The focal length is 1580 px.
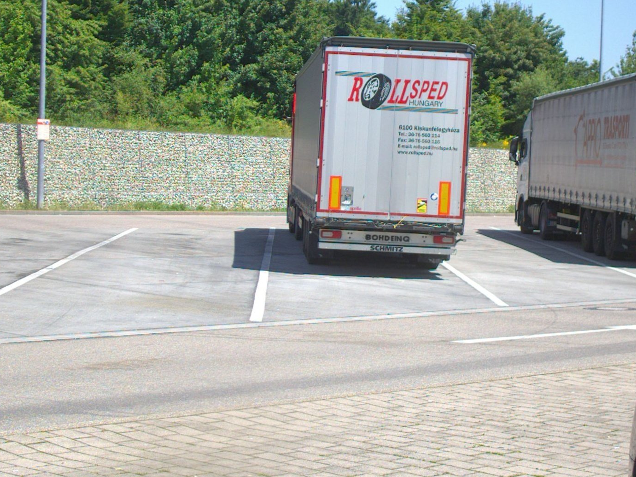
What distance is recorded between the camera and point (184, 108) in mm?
55674

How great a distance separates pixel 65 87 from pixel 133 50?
157 inches

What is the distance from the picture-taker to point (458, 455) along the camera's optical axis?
28.2ft

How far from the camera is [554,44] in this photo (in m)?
71.0

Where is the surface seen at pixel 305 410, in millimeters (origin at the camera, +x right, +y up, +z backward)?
(-79, -1075, -9916)

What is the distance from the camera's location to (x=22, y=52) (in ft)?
167

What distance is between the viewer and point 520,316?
20.4 m

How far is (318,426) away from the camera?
9406mm

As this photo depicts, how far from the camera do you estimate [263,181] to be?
2168 inches

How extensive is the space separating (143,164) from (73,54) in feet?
15.6

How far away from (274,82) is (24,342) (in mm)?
43340

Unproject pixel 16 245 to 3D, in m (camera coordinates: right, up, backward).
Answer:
(-5.95, -0.13, -31.03)

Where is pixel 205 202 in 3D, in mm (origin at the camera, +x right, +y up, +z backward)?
(-3798, 1194, -52963)

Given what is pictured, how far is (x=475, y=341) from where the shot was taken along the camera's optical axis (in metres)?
16.6

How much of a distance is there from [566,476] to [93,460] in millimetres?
2437

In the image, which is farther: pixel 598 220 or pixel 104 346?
pixel 598 220

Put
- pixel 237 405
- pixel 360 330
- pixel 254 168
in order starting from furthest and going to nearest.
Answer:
pixel 254 168, pixel 360 330, pixel 237 405

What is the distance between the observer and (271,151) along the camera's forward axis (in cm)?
5561

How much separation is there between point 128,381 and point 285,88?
155 feet

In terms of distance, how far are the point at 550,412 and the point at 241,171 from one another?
146 feet

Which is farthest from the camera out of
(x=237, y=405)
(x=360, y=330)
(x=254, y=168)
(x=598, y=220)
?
(x=254, y=168)

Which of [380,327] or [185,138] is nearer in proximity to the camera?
[380,327]
